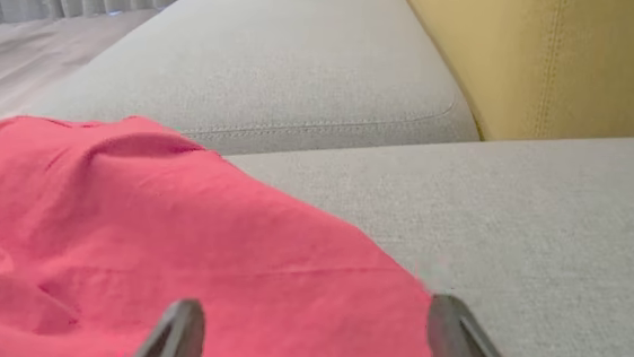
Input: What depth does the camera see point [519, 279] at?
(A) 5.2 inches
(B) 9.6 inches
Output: B
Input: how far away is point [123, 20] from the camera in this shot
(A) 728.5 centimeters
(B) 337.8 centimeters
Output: B
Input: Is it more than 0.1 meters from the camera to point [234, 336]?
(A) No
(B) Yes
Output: B
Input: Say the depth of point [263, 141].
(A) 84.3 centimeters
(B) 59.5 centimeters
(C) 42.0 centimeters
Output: B
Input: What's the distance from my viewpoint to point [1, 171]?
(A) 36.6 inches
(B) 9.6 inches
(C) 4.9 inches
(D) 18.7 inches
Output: B
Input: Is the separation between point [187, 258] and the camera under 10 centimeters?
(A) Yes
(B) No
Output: B
